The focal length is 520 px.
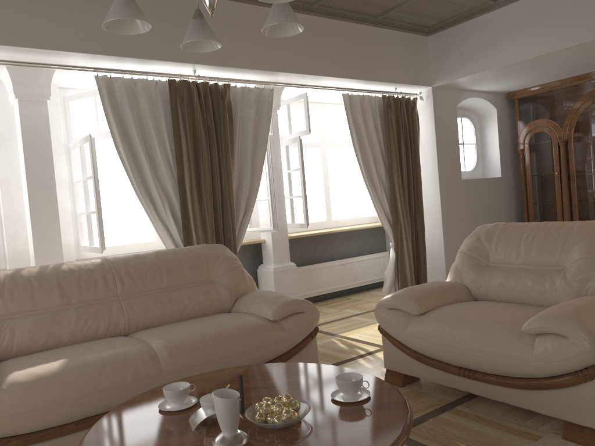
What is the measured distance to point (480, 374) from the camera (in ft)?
8.48

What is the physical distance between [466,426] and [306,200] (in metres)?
3.00

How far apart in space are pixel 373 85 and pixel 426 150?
103 centimetres

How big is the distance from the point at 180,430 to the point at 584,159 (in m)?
5.70

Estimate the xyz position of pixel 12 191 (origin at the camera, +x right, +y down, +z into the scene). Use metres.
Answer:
(-2.27, -0.25, 4.11)

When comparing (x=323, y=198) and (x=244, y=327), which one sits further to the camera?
(x=323, y=198)

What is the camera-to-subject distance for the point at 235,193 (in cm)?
451

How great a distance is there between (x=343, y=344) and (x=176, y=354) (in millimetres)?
1707

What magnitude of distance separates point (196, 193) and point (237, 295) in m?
1.06

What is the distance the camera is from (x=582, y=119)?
19.2 ft

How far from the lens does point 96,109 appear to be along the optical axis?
4.31 m

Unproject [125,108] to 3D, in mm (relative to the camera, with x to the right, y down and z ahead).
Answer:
(-1310, -873, 3919)

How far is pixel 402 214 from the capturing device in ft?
17.9

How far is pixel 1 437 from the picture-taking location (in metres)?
2.22

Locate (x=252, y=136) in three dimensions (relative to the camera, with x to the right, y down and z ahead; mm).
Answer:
(-397, -761, 4545)

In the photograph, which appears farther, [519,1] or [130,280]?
[519,1]

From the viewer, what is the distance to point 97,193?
13.0ft

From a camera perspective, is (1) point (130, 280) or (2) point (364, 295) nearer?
(1) point (130, 280)

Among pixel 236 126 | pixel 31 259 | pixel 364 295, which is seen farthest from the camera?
pixel 364 295

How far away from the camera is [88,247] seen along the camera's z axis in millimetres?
4235

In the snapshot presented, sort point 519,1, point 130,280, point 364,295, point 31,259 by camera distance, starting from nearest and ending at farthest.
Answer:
point 130,280, point 31,259, point 519,1, point 364,295

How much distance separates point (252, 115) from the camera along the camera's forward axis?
4.56m

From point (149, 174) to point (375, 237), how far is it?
3.28 metres
